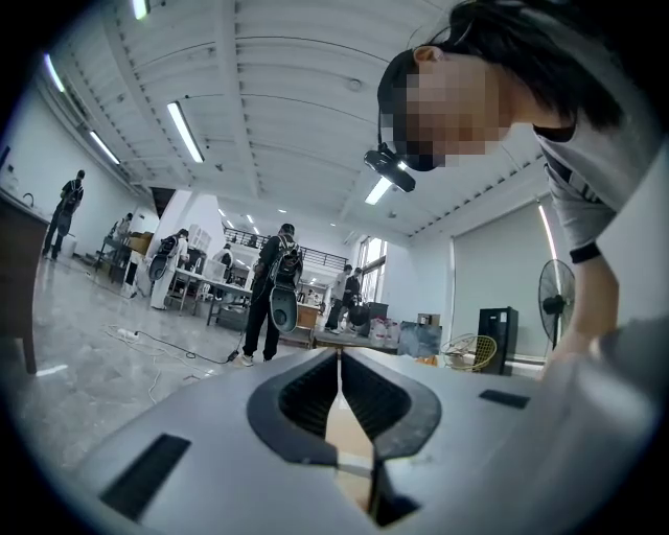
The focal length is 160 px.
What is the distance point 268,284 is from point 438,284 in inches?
115.45

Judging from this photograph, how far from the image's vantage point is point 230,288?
2.38m

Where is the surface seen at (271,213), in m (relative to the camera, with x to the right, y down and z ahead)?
(-1.985, -1.673, 4.462)

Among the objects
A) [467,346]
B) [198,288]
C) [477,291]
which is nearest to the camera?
[467,346]

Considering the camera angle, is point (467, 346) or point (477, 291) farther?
point (477, 291)

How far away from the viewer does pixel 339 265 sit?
243.50 inches

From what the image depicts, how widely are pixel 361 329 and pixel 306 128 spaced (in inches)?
164.70

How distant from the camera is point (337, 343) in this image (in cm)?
261.5

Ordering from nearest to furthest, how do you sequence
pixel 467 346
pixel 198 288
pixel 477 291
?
pixel 467 346, pixel 477 291, pixel 198 288

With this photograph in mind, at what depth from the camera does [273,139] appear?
183.1 cm

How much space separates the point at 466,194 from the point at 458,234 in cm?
85.2

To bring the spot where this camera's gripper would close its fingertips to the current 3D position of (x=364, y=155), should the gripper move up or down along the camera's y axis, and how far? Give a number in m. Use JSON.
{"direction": "up", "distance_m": 1.660}

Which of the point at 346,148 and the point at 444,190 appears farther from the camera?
the point at 444,190

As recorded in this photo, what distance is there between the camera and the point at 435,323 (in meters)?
2.48

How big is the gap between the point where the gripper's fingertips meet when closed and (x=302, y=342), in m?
2.79

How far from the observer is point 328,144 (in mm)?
1856

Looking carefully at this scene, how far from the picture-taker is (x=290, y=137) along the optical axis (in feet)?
5.87

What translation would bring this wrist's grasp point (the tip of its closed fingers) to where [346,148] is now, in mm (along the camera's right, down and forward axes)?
(139, -1727, 1772)

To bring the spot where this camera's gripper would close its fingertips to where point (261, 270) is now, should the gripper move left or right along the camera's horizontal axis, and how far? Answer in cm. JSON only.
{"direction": "left", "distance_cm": 75.1}

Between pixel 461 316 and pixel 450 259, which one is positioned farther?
pixel 450 259

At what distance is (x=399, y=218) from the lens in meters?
3.19

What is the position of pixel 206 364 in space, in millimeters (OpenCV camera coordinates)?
(-1212, 902, 1077)

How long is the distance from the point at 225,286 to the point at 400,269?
396.5cm

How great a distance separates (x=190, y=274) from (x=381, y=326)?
3793 millimetres

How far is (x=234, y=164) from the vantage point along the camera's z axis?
2.33 m

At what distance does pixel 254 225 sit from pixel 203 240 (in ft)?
6.28

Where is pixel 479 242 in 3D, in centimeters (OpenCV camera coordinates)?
(254.0, -44.8, 219.1)
